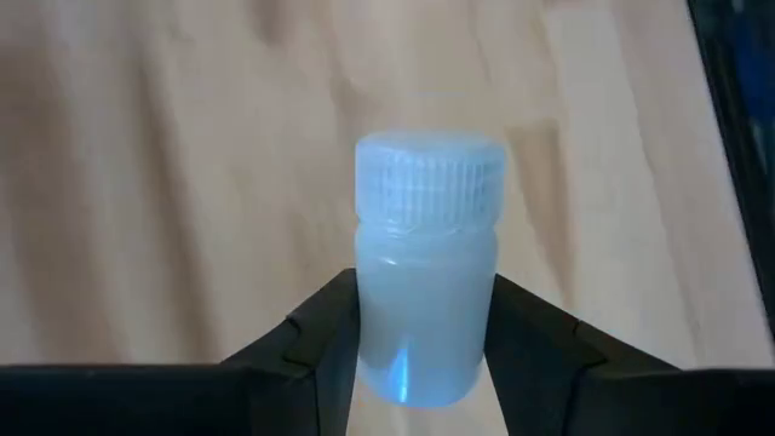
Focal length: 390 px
How far does the white bottle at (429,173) sit from the gripper fingertips? (Unit: mm)
43 mm
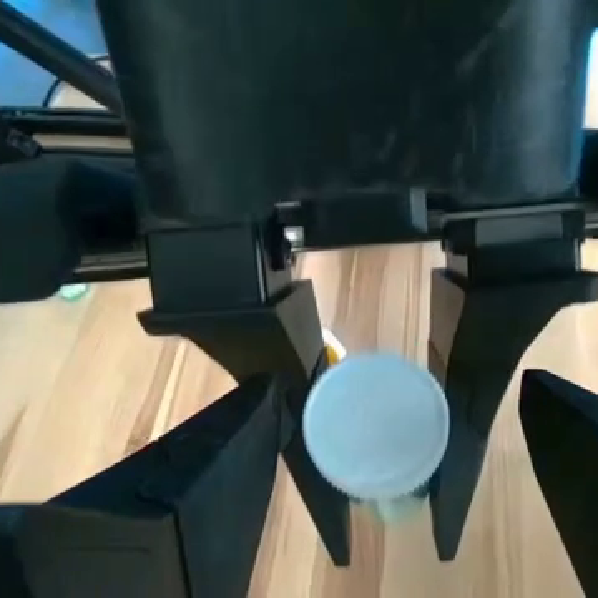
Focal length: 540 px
How far does the white cap sit from the gripper fingertips? (Unit: mm)
13 mm
